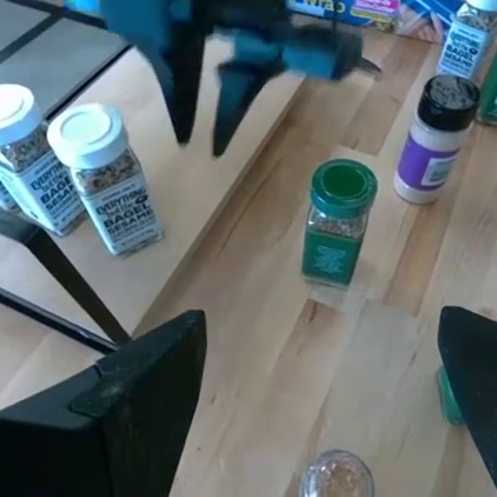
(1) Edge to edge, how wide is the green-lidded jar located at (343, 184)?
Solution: About 3.9 centimeters, judging by the image.
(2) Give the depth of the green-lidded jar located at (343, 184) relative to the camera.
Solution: The camera is 29.9 centimeters from the green-lidded jar located at (343, 184).
